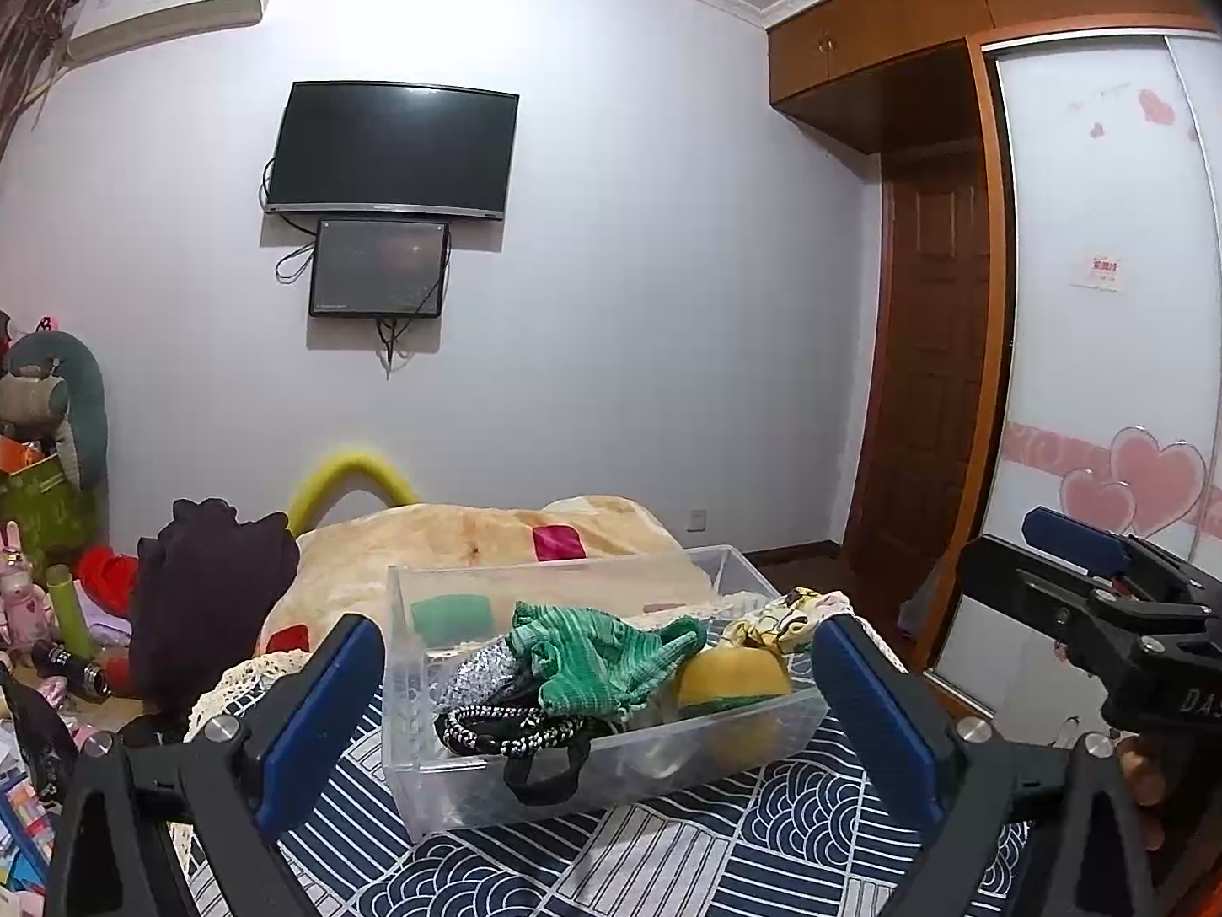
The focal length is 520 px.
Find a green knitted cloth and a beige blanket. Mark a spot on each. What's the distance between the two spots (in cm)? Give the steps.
Green knitted cloth: pixel (600, 667), depth: about 23.0 cm
Beige blanket: pixel (343, 565), depth: about 70.8 cm
Difference across the image: about 39.1 cm
Depth difference = 70.8 - 23.0 = 47.8 cm
Total distance = sqrt(difference across the image^2 + depth difference^2) = sqrt(39.1^2 + 47.8^2) = 61.8 cm
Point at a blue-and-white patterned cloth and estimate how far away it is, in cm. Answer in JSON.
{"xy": [722, 899], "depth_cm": 19.2}
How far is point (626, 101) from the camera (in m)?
1.50
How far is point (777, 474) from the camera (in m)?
2.21
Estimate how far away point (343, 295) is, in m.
1.28
